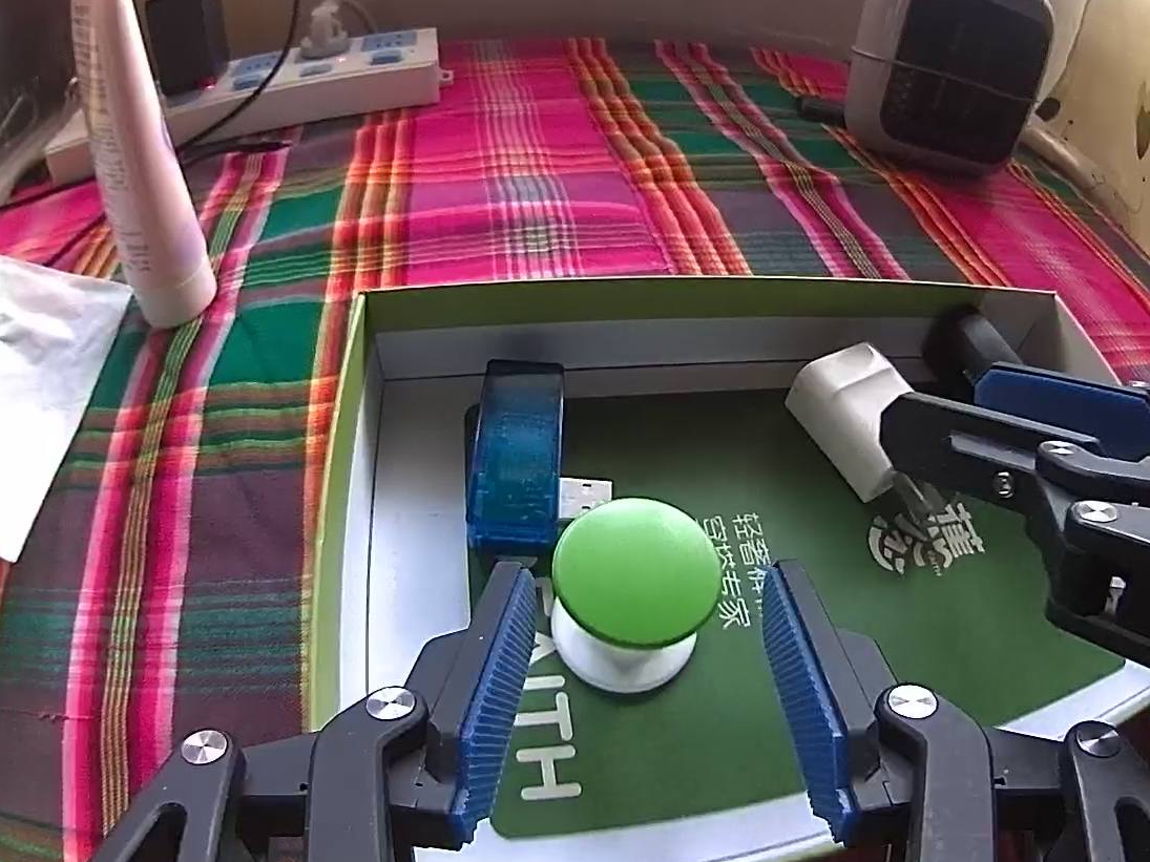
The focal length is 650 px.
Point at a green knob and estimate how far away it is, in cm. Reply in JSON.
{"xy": [636, 565], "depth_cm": 12.4}
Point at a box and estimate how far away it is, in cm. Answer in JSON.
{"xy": [358, 434], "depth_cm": 15.0}
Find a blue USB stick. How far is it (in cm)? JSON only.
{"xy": [518, 455], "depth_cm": 15.6}
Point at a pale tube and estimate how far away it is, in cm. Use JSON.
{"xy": [132, 140], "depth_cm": 13.7}
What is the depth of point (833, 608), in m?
0.16
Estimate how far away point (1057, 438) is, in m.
0.11
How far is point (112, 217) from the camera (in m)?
0.15
